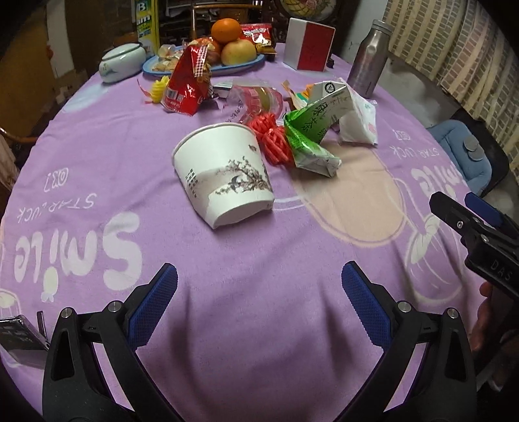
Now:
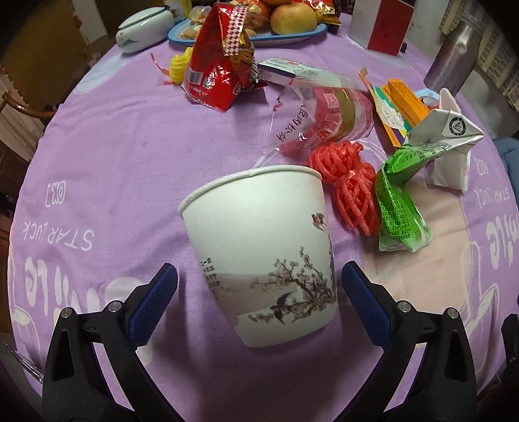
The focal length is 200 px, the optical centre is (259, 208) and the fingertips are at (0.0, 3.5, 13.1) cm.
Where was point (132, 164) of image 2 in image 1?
[126, 150]
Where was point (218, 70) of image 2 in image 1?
[187, 89]
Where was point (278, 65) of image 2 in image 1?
[226, 85]
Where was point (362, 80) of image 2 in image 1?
[284, 88]
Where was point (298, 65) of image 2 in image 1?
[239, 84]
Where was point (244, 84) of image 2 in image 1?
[204, 97]
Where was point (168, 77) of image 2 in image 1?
[148, 97]
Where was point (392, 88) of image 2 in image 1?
[308, 90]
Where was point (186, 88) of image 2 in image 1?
[164, 103]
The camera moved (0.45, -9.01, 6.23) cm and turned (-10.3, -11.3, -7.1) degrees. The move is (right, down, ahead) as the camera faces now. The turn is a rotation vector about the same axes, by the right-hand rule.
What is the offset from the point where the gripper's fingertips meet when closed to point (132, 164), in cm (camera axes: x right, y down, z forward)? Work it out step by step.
Same point in image 1: (126, 150)
Lens distortion: too large to triangulate
Depth by eye ~ 15.5 cm
Right of the camera ~ -11.8 cm
Down from the camera ~ -4.0 cm
Offset = (right, down, depth) - fingertips = (-11.8, -4.0, 15.5) - (0.0, 3.5, 13.1) = (-11.8, -7.5, 2.4) cm
Between the fingers? no
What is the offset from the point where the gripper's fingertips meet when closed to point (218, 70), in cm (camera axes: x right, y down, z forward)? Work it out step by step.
Same point in image 1: (187, 89)
Lens distortion: too large to triangulate
Depth by eye ~ 14.6 cm
Right of the camera ~ -3.7 cm
Down from the camera ~ -12.3 cm
Offset = (right, down, depth) - fingertips = (-3.7, -12.3, 14.6) - (0.0, 3.5, 13.1) = (-3.7, -15.8, 1.5) cm
Between the fingers? no
